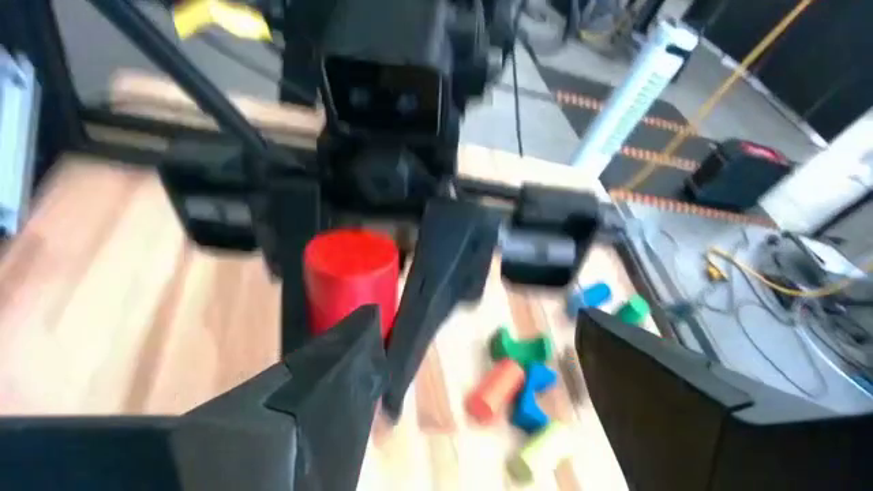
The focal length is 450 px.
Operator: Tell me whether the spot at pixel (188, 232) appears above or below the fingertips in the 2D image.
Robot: In the 2D image, the spot at pixel (188, 232) is above the fingertips.
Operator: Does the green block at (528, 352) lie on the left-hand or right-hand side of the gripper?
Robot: I'm going with right.
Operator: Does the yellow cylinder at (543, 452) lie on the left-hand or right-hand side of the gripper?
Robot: I'm going with right.
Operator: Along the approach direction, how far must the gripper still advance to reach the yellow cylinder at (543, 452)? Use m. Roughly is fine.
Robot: Around 0.22 meters to go.
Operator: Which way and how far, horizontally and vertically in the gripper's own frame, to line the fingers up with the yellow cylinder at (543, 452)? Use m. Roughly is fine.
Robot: The gripper should go 0.08 meters to the right and 0.26 meters down.
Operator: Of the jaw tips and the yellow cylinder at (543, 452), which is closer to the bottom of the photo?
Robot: The yellow cylinder at (543, 452) is closer to the bottom edge than the jaw tips.
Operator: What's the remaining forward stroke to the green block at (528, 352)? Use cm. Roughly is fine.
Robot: The green block at (528, 352) is 32 centimeters ahead.
